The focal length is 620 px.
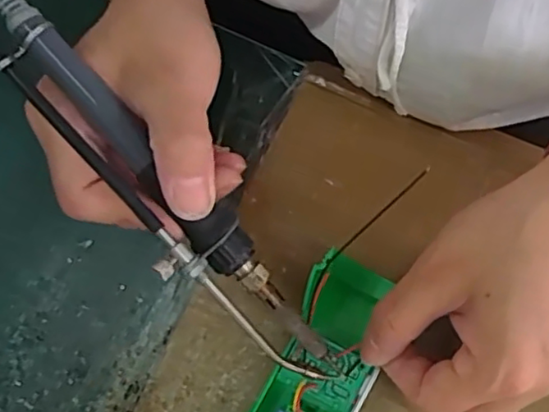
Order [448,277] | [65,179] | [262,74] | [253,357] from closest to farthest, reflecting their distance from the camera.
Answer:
1. [448,277]
2. [65,179]
3. [253,357]
4. [262,74]

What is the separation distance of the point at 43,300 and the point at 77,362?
3.6 cm

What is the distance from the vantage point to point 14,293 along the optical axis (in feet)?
1.045

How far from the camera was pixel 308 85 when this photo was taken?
0.326 m

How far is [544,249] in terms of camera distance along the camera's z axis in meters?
0.209

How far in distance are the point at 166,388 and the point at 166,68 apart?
0.148 meters

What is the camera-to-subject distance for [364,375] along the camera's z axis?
10.43 inches

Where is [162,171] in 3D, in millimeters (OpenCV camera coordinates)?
(-40, -12, 236)

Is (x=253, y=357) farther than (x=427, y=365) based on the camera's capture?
Yes

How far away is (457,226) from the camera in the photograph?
23.1cm

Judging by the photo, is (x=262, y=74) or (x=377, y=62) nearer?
(x=377, y=62)

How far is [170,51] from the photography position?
9.78 inches

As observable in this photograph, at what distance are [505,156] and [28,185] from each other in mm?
244

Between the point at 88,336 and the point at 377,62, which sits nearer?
the point at 377,62

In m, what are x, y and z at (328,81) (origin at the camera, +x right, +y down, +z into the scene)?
(0.030, -0.064, 0.325)

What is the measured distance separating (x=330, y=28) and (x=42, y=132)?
125mm

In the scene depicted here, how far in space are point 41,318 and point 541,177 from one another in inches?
9.54

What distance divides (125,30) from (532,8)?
0.156m

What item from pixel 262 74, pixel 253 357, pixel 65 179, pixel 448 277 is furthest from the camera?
pixel 262 74

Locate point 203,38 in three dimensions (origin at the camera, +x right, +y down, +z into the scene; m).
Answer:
(-0.028, -0.068, 0.265)

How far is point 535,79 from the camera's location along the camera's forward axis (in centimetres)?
25.0

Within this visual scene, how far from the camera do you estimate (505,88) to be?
0.844 feet

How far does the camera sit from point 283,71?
1.096 feet
